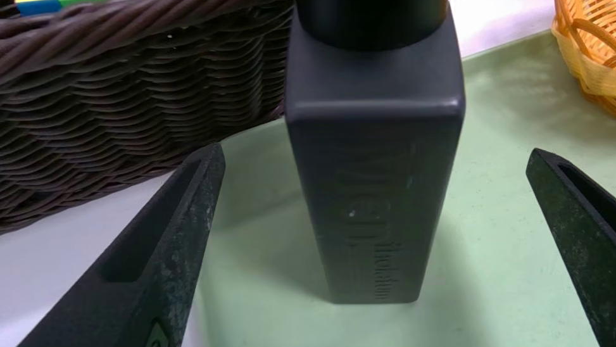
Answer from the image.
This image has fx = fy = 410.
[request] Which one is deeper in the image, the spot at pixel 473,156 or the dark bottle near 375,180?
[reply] the spot at pixel 473,156
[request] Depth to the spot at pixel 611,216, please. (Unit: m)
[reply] 0.086 m
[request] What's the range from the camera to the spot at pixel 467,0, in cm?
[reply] 26.6 cm
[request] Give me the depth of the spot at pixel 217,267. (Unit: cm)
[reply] 17.1 cm
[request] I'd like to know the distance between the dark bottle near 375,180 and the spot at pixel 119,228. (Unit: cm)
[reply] 15.1 cm
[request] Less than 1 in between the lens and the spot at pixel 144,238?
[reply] no
